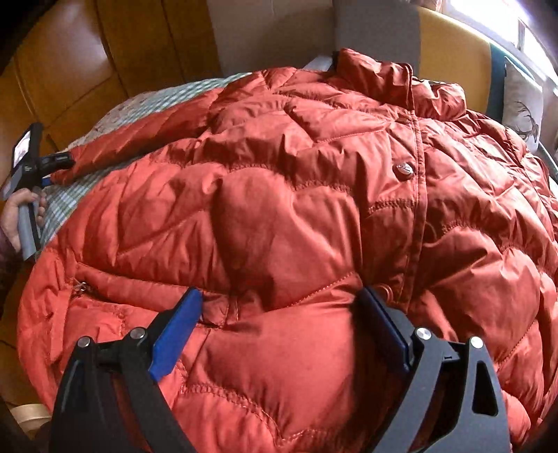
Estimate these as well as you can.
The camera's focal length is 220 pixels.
Measured from the camera, the surface at 271,94 is 9 in away.
The z-distance from the camera to the surface at 220,240 is 5 in.
Comparing the surface at 275,132 and the surface at 182,82, the more distant object is the surface at 182,82.
Between the surface at 315,372 and the surface at 215,249, the more distant from the lens is the surface at 215,249.
